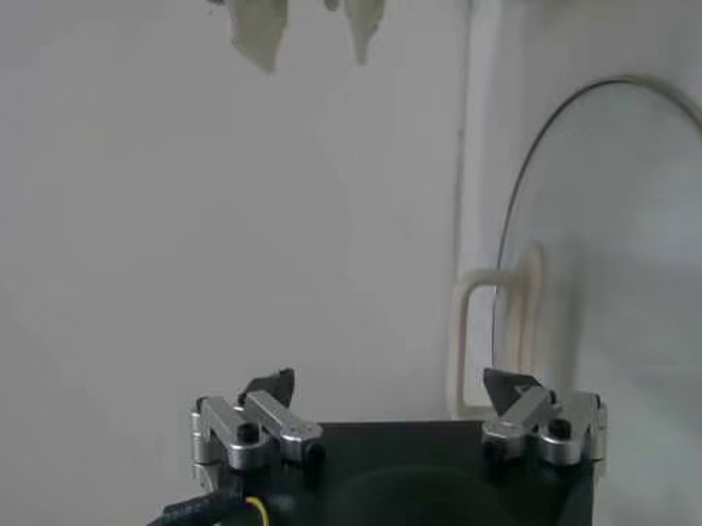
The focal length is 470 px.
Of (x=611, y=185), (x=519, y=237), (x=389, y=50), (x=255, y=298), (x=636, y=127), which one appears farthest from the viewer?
(x=255, y=298)

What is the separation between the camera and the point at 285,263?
62.3 centimetres

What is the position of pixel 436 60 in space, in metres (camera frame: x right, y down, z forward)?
(0.107, -0.252, 0.584)

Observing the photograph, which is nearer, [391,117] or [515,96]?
[515,96]

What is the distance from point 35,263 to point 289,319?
1.118 ft

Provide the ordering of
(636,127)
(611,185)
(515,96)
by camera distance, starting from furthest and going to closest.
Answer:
1. (515,96)
2. (611,185)
3. (636,127)

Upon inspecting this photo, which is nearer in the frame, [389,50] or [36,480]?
[389,50]

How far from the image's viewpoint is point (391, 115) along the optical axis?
594mm

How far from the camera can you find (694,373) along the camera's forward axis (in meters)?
0.172

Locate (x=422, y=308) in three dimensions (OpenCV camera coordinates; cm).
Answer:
(9.6, 6.0, 62.8)

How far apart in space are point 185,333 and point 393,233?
1.021 ft

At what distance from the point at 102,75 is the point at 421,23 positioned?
40.0 cm

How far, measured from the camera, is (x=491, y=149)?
0.459 metres

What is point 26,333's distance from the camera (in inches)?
25.08

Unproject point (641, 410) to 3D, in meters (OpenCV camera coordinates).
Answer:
(0.130, 0.066, 0.204)

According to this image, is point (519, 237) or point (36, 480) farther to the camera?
point (36, 480)

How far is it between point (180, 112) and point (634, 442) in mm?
585

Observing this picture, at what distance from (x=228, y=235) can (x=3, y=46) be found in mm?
351

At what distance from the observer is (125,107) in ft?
1.954

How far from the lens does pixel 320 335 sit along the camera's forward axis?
636 mm

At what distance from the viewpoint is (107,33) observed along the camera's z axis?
1.910 ft

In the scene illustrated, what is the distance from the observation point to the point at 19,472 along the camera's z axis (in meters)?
0.666

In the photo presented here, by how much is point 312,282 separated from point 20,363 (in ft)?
1.351
